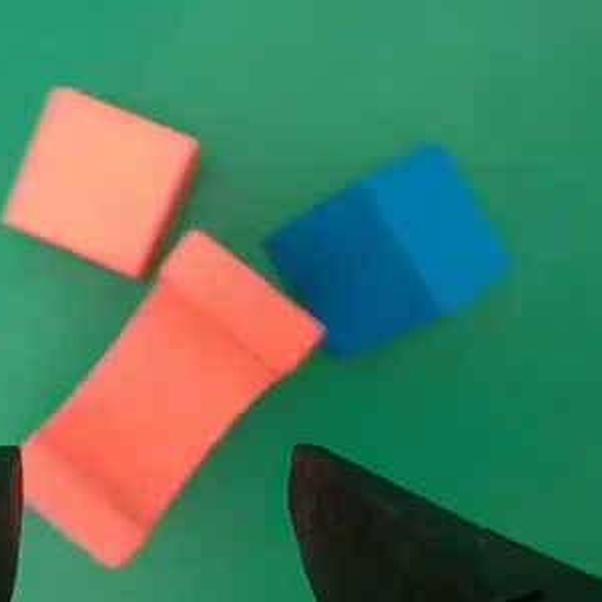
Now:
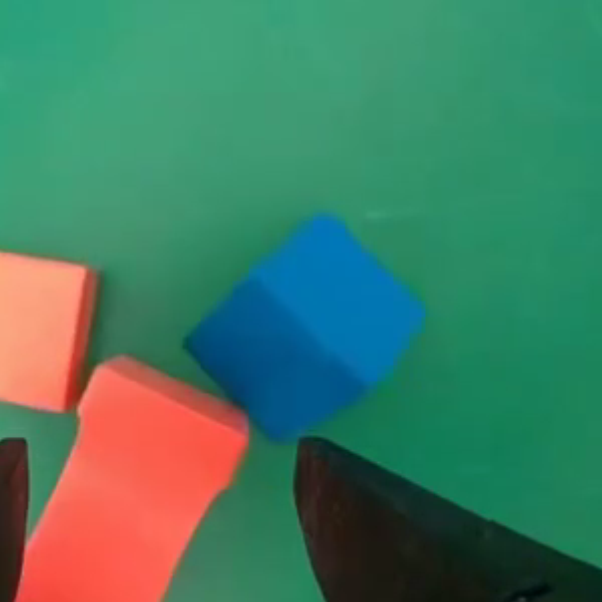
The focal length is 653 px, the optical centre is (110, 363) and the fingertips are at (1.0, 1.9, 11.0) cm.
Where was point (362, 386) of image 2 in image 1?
[437, 311]
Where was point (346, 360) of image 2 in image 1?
[427, 282]
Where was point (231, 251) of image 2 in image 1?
[333, 159]
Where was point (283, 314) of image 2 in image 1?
[375, 227]
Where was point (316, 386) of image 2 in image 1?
[391, 303]
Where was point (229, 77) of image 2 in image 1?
out of view
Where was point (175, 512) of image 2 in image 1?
[221, 400]
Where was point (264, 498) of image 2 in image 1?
[311, 401]
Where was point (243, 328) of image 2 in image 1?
[329, 238]
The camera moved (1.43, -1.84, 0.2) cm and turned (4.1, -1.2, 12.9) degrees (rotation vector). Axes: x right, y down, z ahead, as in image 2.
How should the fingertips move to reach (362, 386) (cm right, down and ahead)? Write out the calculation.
In image 1: (437, 311)
Lens distortion: small
Without the rotation = (437, 311) rotated by (-4.1, 1.2, -12.9) degrees = (437, 284)
Parallax in y = 284 - 386 = -102 px
Pixels from centre = 284 - 363 = -79 px
Depth = (focal length * move down - pixels from centre * move ahead) / parallax = (653 * (-1.84) - (-79) * 0.2) / (-102) = (-1201.52 - (-15.8)) / (-102) = -1185.72 / (-102) = 11.6 cm
Right of the camera = (x - centre x) * depth / focal length = (362 - 110) * 11.6 / 653 = 4.5 cm
Down from the camera = (y - centre y) * depth / focal length = (386 - 363) * 11.6 / 653 = 0.4 cm
Offset = (right, down, depth) - fingertips = (4.5, 0.4, 11.6) - (1.0, 1.9, 11.0) = (3.5, -1.5, 0.6) cm
Would the fingertips close on that exact spot? maybe
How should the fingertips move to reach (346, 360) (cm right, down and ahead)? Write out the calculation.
In image 1: (427, 282)
Lens distortion: small
Without the rotation = (427, 282) rotated by (-4.1, 1.2, -12.9) degrees = (420, 258)
Parallax in y = 258 - 360 = -102 px
Pixels from centre = 258 - 363 = -105 px
Depth = (focal length * move down - pixels from centre * move ahead) / parallax = (653 * (-1.84) - (-105) * 0.2) / (-102) = (-1201.52 - (-21)) / (-102) = -1180.52 / (-102) = 11.6 cm
Right of the camera = (x - centre x) * depth / focal length = (346 - 110) * 11.6 / 653 = 4.2 cm
Down from the camera = (y - centre y) * depth / focal length = (360 - 363) * 11.6 / 653 = -0.1 cm
Offset = (right, down, depth) - fingertips = (4.2, -0.1, 11.6) - (1.0, 1.9, 11.0) = (3.2, -2.0, 0.6) cm
Would the fingertips close on that exact spot? maybe
